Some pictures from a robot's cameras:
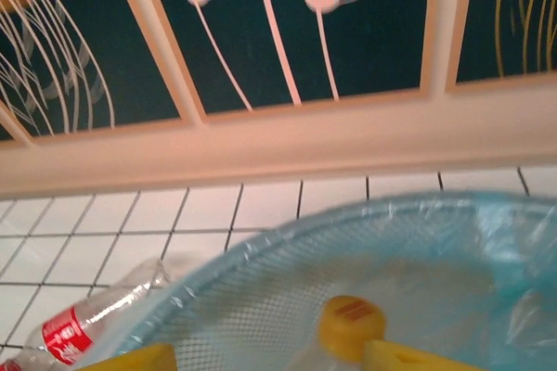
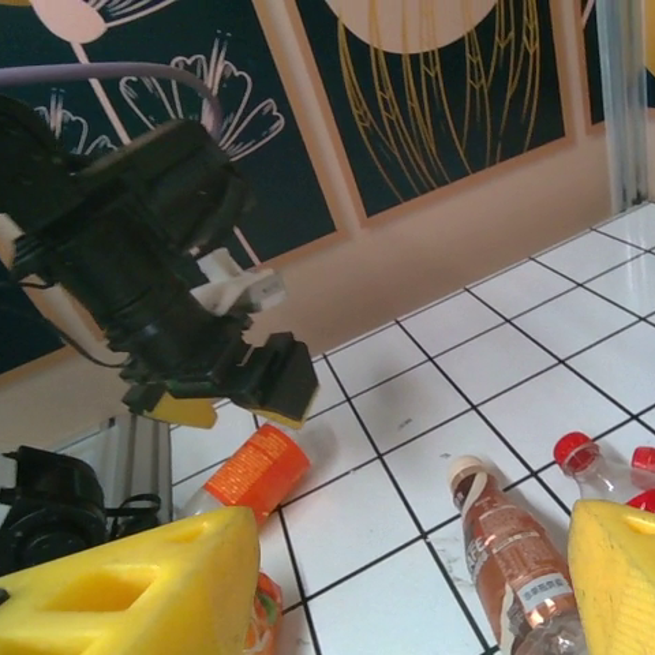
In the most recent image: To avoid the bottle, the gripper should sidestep left.
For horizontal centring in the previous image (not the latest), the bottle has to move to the right.
